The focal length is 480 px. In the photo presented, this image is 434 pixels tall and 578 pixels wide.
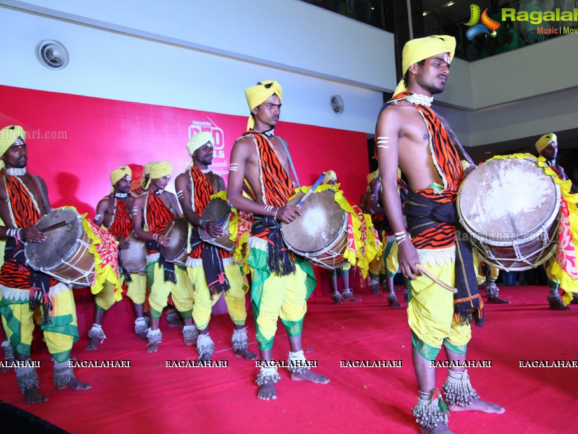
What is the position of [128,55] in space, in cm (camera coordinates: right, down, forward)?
(-217, -218, 652)

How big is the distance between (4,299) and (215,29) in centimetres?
478

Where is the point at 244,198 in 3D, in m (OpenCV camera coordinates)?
(-0.33, -0.14, 3.58)

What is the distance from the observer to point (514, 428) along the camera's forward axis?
98.7 inches

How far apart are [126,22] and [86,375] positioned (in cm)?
425

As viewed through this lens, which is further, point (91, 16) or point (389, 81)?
point (389, 81)

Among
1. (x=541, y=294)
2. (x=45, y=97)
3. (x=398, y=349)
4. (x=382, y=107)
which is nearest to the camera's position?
(x=382, y=107)

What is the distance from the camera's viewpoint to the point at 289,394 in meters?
3.37

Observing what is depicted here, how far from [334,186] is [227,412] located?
1.71 metres

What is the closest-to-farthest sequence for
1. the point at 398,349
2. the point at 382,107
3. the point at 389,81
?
the point at 382,107 → the point at 398,349 → the point at 389,81

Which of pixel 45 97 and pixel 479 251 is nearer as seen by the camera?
pixel 479 251

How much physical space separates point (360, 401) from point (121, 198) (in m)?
4.19

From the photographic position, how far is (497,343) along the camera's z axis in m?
4.19

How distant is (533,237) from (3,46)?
19.2 ft

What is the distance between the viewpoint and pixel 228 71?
7.60 meters

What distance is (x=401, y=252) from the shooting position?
2506mm

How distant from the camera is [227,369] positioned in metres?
4.18

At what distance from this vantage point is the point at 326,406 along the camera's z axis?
3079 millimetres

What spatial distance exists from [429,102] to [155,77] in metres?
5.04

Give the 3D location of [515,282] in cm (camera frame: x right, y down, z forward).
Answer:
(425, 124, 904)

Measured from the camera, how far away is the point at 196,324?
182 inches

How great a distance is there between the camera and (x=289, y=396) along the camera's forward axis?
10.9 ft

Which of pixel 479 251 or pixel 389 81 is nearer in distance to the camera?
pixel 479 251
